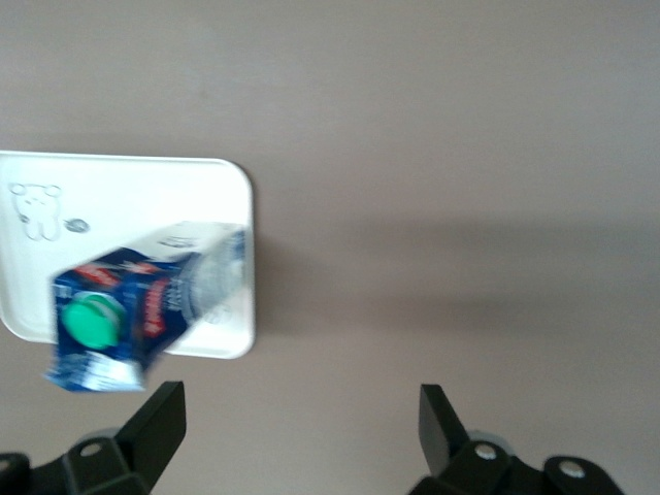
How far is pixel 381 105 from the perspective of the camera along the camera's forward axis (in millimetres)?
380

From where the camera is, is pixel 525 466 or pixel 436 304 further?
pixel 436 304

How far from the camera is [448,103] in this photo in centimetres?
37.3

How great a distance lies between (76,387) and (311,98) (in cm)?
30.5

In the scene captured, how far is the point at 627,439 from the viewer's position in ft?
1.420

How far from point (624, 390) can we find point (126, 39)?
627 mm

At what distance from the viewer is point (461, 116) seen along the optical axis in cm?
37.4

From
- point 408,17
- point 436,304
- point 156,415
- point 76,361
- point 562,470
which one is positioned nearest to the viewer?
point 562,470

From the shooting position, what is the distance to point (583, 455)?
44.3 centimetres

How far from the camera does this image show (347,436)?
18.58 inches

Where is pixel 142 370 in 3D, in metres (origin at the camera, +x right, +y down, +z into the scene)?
(-0.124, 0.079, 0.258)

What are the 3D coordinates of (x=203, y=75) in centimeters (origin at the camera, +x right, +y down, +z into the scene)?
(-12.7, -17.1, 39.1)

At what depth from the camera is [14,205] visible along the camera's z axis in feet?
1.457

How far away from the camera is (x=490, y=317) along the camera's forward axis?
41.7 centimetres

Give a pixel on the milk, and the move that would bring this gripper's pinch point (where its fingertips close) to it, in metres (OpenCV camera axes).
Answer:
(143, 299), offset (-0.111, -0.027, 0.093)

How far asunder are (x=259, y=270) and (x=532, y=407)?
33.6 centimetres

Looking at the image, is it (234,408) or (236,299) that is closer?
(236,299)

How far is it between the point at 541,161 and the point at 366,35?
202 millimetres
